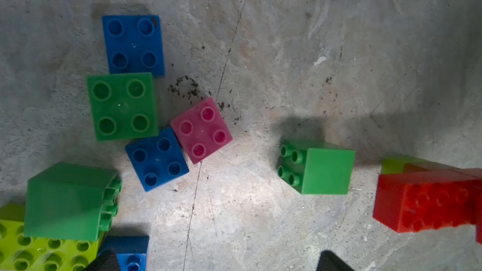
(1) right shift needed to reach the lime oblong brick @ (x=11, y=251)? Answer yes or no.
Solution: No
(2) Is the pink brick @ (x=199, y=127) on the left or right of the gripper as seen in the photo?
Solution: Left
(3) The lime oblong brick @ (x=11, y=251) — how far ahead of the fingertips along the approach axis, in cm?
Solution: 2.3 cm
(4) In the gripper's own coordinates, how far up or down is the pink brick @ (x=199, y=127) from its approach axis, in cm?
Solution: Up by 3.0 cm
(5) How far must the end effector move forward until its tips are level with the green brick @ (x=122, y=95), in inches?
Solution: 1.7 in
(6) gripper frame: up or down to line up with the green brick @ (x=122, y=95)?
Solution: Up
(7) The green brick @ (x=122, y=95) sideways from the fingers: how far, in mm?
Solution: Left by 49 mm
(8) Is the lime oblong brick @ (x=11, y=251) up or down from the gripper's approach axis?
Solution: Down
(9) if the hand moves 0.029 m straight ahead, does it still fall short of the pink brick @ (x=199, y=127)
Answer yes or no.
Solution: Yes
